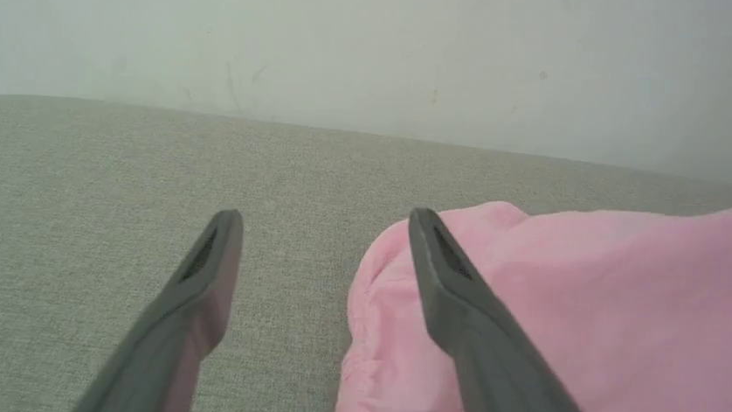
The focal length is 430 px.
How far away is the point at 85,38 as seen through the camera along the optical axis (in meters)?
0.513

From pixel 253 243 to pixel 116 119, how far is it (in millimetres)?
229

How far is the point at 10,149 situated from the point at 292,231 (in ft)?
0.802

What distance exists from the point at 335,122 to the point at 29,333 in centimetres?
43.9

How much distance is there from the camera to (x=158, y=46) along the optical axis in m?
0.519

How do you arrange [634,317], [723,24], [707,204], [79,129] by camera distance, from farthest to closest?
[723,24]
[707,204]
[79,129]
[634,317]

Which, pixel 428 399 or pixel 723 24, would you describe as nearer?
pixel 428 399

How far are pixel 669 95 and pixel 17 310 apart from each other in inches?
27.06

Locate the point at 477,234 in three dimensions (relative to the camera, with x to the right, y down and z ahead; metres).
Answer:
(0.052, 0.013, 0.203)

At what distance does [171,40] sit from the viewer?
0.515 meters

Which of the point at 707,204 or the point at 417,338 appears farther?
the point at 707,204

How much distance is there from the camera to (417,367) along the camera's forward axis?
6.16 inches

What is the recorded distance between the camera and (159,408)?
6.2cm

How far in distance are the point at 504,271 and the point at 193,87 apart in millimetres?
506

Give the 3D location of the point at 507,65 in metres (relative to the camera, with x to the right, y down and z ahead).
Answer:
(0.174, -0.174, 0.528)

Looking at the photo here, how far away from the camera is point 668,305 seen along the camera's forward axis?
182 millimetres

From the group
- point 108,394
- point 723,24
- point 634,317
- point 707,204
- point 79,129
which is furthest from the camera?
point 723,24

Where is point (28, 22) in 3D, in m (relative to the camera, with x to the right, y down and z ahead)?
(-0.429, -0.233, 0.500)

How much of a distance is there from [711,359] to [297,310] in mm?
182

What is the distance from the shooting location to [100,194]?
0.282 metres

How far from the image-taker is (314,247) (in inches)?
10.46

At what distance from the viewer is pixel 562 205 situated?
0.351m

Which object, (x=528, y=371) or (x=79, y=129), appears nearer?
(x=528, y=371)
